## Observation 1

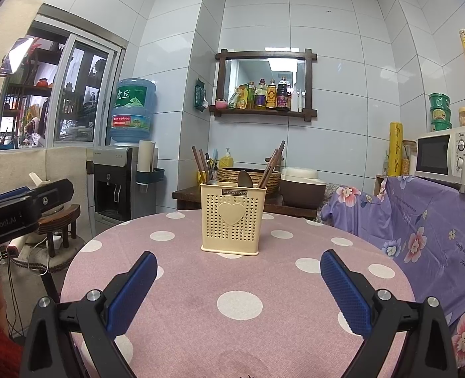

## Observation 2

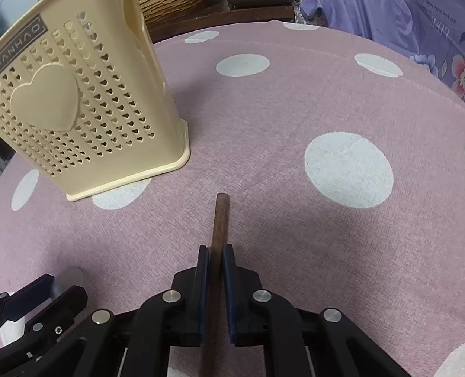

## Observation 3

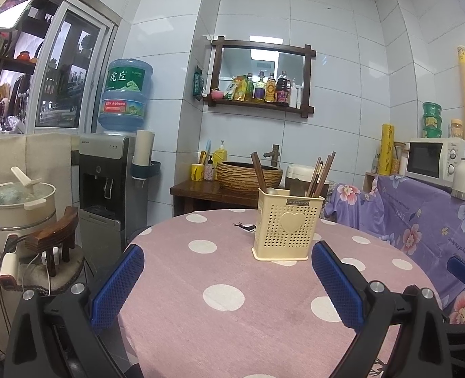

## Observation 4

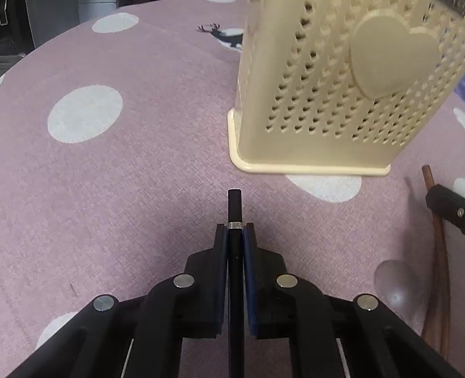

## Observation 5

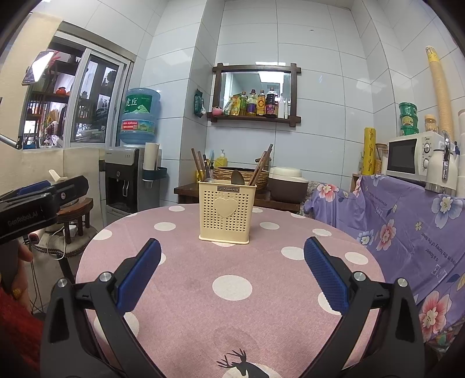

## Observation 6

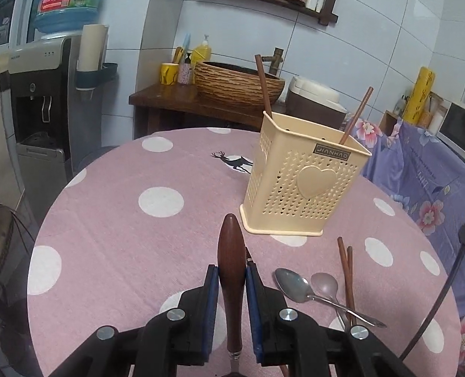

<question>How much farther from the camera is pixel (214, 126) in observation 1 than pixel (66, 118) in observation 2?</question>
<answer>1387 millimeters.</answer>
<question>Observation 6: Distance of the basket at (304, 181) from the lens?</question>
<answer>272 millimeters.</answer>
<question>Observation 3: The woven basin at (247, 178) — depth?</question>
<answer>1036 millimeters.</answer>
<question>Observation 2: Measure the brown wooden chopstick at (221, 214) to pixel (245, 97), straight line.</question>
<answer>131 millimeters.</answer>
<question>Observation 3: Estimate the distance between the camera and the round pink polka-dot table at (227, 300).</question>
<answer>303 millimeters.</answer>
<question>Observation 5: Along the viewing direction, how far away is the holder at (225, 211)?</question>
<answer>434 millimeters.</answer>
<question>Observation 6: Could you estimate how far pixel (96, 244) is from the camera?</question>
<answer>238 millimeters.</answer>
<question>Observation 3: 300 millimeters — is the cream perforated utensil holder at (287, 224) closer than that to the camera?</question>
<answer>No.</answer>
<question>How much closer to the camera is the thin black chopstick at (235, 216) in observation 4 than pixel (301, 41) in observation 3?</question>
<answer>1089 millimeters.</answer>
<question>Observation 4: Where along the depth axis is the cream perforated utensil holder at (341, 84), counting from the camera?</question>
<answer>111 millimeters.</answer>
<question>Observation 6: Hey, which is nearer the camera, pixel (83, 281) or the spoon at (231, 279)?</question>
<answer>The spoon at (231, 279).</answer>
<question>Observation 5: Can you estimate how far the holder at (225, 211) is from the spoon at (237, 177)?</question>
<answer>97 millimeters.</answer>
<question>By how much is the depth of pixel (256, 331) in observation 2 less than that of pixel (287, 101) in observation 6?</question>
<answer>749 millimeters.</answer>
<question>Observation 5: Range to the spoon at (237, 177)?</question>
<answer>472 millimeters.</answer>
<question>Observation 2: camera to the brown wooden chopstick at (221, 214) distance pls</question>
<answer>140 millimeters.</answer>
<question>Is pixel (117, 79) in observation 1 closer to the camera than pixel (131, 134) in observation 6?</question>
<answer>No.</answer>
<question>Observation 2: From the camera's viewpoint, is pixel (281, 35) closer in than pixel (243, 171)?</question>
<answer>No.</answer>
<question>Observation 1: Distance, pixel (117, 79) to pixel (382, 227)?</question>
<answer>1836 millimeters.</answer>
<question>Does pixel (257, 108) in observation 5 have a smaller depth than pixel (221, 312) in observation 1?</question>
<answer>No.</answer>
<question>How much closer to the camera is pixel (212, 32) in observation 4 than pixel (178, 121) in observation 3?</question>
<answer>782 millimeters.</answer>
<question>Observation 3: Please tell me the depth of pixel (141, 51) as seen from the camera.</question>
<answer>1000 millimeters.</answer>
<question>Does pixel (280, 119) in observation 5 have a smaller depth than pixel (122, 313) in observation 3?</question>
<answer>No.</answer>
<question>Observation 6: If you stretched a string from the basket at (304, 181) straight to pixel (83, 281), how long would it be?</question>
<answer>280 millimeters.</answer>
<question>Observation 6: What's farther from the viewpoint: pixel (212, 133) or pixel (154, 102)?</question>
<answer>Pixel (154, 102).</answer>
